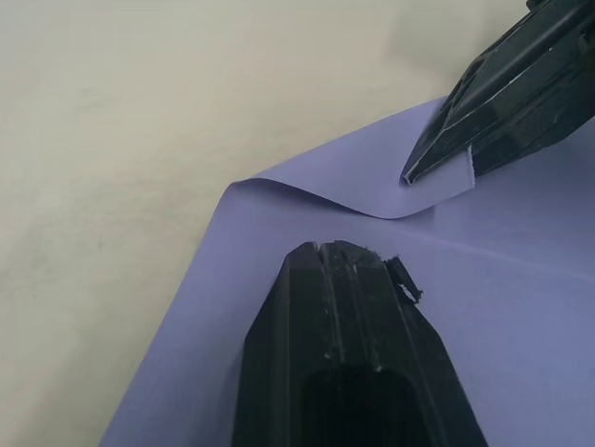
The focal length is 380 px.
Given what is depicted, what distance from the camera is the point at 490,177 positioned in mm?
113

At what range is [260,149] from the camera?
0.407 ft

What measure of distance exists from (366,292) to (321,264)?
0.011 metres

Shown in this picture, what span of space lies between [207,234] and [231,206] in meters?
0.011

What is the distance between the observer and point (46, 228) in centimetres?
10.9

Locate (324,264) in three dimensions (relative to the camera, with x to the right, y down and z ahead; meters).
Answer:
(0.005, 0.008, 0.072)

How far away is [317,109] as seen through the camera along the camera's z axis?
13.6 cm

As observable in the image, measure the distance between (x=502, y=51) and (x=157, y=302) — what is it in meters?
0.109

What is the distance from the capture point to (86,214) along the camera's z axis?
0.110 meters

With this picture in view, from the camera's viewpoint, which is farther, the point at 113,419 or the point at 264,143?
the point at 264,143

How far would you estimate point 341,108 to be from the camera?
0.137 m

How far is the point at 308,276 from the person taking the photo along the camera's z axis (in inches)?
2.66

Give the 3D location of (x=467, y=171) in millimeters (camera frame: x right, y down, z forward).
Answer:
(48, -15, 106)

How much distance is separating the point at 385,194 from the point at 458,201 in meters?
0.023

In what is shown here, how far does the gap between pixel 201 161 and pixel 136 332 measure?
0.186 ft

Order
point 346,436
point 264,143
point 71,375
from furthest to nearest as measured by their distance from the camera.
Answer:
point 264,143
point 71,375
point 346,436

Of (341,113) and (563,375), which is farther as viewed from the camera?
(341,113)

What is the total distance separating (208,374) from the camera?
0.080m

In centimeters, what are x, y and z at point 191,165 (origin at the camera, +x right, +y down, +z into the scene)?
(-3.4, -1.9, 12.0)

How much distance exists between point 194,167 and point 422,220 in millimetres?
72

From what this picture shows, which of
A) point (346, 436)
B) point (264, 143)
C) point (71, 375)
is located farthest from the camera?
point (264, 143)

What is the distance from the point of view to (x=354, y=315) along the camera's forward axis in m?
0.062

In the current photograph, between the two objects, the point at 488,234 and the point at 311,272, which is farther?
the point at 488,234
